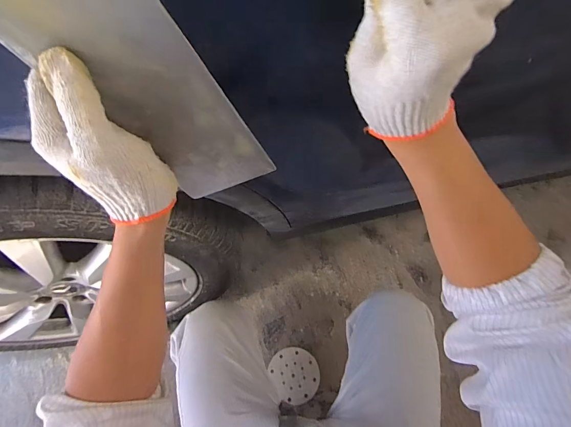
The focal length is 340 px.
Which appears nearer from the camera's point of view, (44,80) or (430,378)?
(44,80)

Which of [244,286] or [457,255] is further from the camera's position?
[244,286]

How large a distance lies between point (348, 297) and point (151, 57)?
94.2cm

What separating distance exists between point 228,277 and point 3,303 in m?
0.42

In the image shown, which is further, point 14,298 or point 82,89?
point 14,298

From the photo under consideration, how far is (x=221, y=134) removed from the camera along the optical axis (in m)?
0.29

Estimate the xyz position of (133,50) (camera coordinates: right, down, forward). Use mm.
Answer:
(-97, -104, 214)

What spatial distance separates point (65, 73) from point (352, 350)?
70.5 centimetres

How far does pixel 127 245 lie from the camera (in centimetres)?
27.5

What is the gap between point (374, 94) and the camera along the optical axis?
234 millimetres

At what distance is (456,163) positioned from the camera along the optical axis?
27.9 cm

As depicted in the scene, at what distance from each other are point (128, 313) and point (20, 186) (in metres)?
0.24

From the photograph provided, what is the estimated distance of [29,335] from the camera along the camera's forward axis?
768 millimetres

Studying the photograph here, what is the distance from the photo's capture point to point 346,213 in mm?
656

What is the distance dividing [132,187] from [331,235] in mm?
926

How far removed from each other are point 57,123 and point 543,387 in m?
0.40

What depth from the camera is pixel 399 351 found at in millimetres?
671

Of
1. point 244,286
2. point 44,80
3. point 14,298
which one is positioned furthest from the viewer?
point 244,286

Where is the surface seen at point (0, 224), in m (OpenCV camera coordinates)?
(-0.355, 0.014, 0.419)

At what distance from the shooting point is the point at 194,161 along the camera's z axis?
1.033ft

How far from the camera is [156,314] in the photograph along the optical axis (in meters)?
0.33

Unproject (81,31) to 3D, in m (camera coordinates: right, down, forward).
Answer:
(-0.122, -0.109, 0.201)

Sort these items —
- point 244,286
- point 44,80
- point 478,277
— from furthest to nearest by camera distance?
point 244,286, point 478,277, point 44,80
